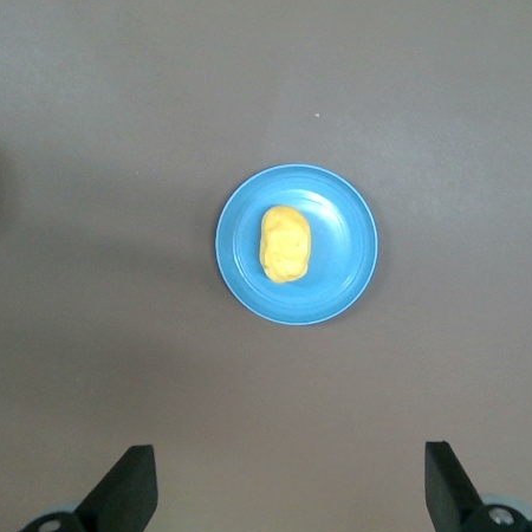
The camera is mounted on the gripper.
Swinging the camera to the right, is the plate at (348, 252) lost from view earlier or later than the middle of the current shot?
Later.
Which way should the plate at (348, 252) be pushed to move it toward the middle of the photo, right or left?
Left.
